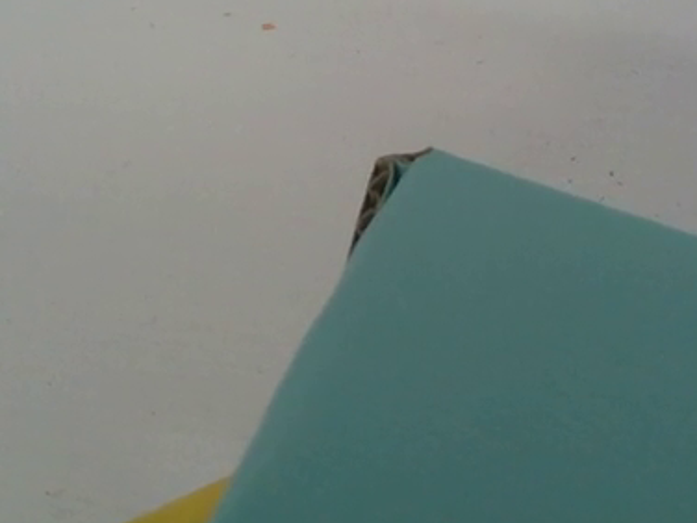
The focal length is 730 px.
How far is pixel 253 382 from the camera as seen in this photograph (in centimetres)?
17.3

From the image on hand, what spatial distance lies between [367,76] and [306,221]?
4.3 centimetres

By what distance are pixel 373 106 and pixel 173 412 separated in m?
0.091

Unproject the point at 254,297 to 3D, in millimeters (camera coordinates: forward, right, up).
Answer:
(179, -23, -9)

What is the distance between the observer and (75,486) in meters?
0.170

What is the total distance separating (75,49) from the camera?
0.660ft

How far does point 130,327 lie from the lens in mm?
179

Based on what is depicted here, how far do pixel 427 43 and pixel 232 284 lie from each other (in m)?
0.083

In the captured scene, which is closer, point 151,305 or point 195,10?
point 151,305

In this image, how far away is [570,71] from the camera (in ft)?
0.618

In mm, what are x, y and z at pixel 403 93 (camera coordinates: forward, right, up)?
(190, 15, 45)

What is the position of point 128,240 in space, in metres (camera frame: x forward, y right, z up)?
(0.185, -0.056, 0.006)

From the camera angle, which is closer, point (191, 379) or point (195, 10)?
point (191, 379)

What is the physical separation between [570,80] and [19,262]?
15.0 centimetres

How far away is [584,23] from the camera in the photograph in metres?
0.192

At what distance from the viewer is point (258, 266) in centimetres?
18.1

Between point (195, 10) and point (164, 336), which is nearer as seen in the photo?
point (164, 336)

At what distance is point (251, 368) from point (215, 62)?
84 millimetres

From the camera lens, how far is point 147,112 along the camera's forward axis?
7.65 inches

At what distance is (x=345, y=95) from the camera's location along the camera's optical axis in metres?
0.191
